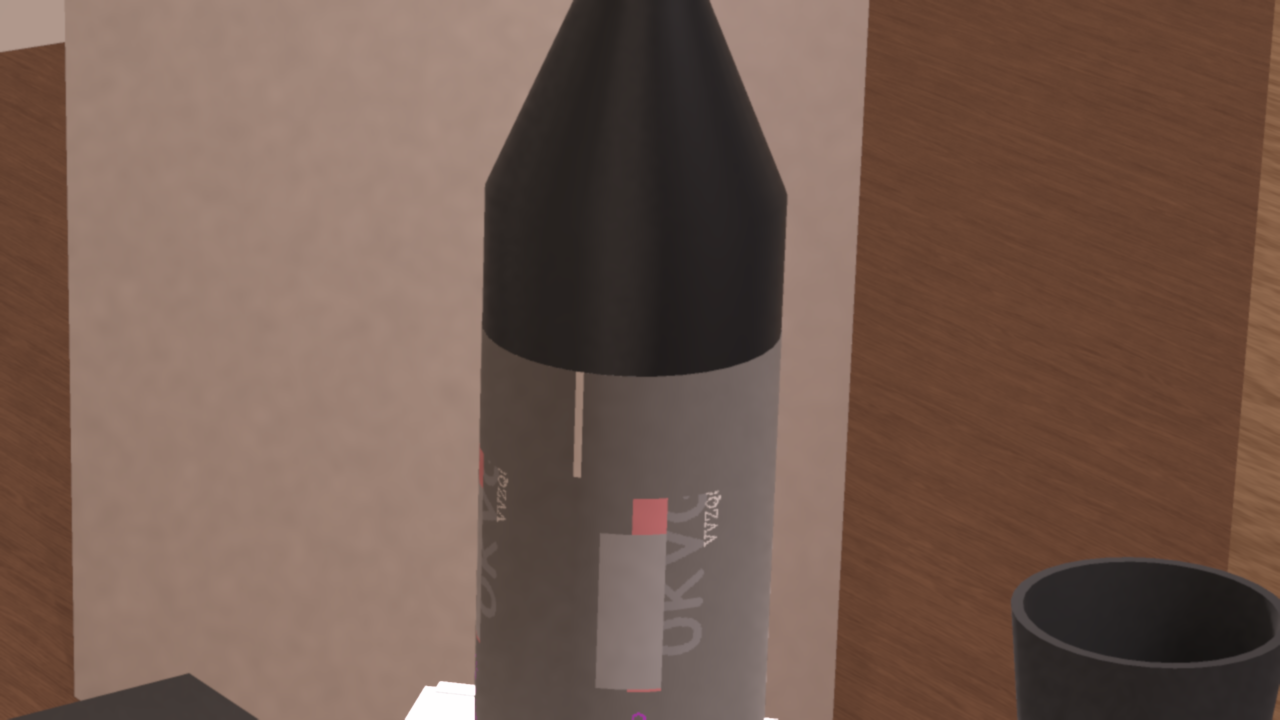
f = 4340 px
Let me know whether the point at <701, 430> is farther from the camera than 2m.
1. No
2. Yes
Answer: 1.
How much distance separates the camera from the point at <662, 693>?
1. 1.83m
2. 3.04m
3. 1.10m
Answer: 3.
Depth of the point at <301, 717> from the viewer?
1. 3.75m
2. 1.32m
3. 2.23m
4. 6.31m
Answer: 1.
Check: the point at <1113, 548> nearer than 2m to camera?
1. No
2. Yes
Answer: 1.
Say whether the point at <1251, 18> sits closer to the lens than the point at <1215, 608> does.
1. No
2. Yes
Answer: 1.
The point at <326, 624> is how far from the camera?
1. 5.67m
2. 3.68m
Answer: 2.
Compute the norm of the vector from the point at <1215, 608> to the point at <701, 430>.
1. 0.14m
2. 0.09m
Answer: 1.
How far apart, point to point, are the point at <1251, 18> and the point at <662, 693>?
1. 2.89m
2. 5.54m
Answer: 2.
